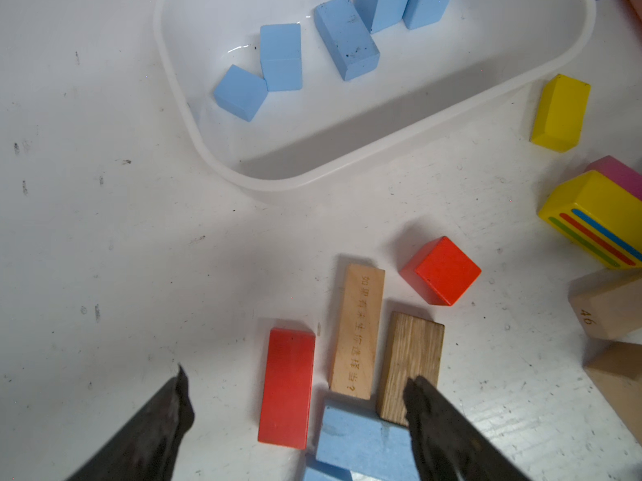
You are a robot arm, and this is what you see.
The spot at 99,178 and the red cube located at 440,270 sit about 26 cm from each other.
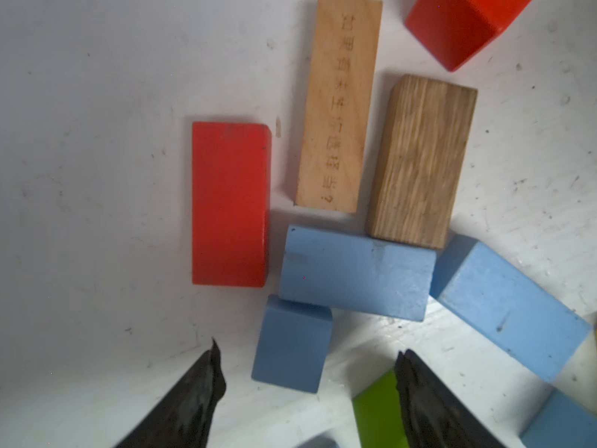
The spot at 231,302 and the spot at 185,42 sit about 11 cm from each other.
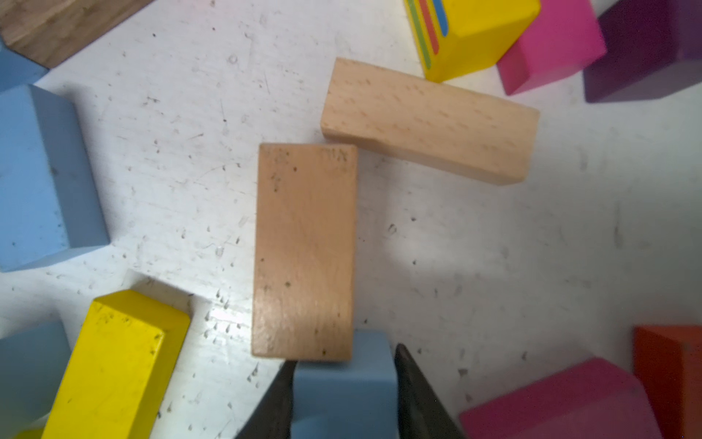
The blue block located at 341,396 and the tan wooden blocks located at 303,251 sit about 4 cm from each other.
